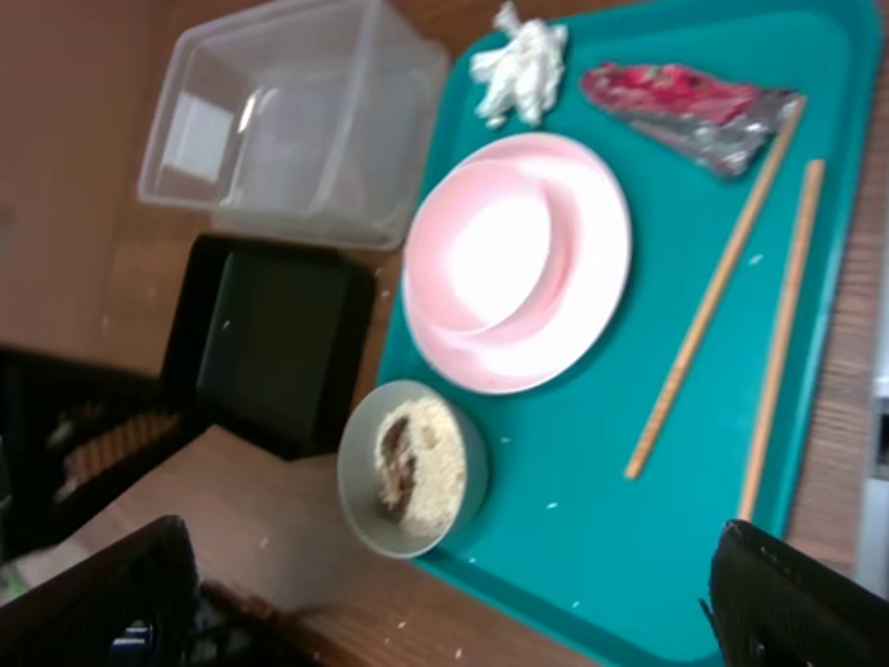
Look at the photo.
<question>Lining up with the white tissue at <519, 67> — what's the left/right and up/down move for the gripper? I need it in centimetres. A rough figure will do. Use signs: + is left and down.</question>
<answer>-5, -6</answer>
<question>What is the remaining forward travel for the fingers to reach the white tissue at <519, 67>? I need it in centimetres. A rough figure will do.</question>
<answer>40</answer>
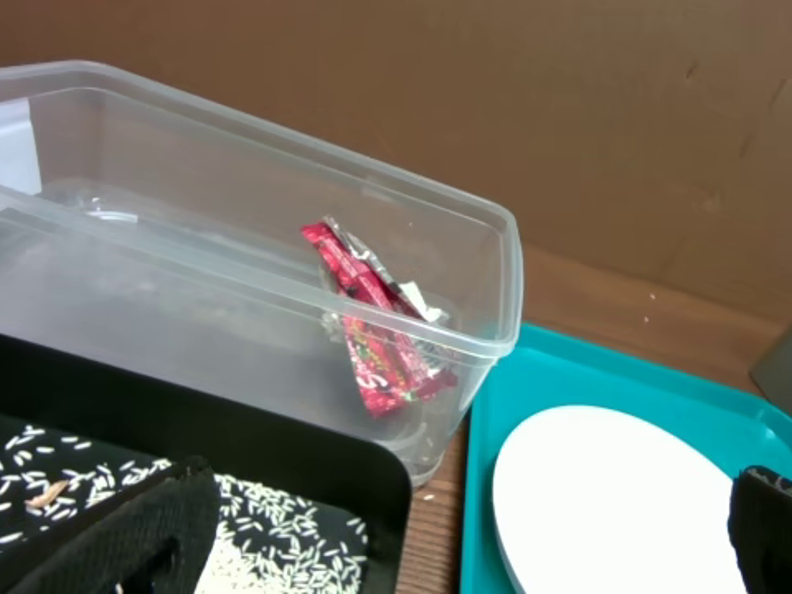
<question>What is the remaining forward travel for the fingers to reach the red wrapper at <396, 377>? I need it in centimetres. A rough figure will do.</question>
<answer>14</answer>
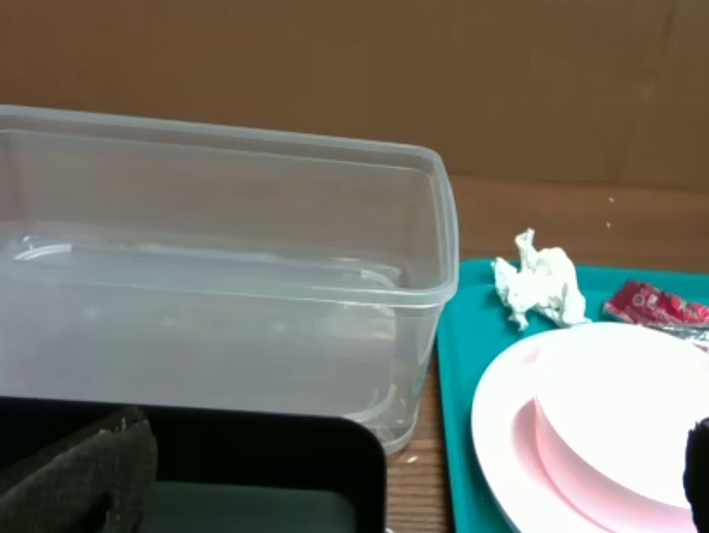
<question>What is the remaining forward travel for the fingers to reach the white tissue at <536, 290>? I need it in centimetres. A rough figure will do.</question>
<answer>27</answer>
